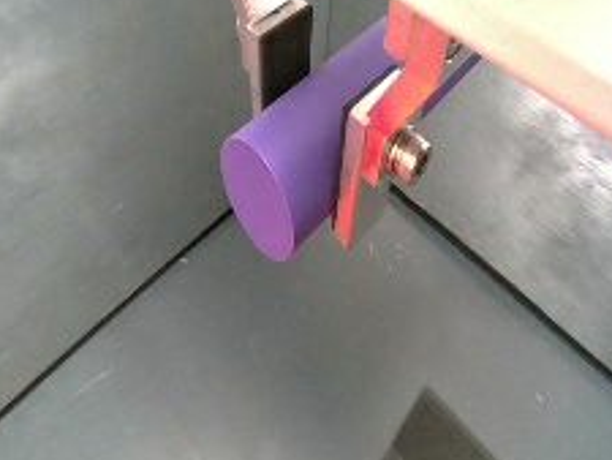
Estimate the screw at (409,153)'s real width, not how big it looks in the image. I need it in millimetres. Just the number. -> 12
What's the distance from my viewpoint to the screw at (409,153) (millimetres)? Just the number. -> 123
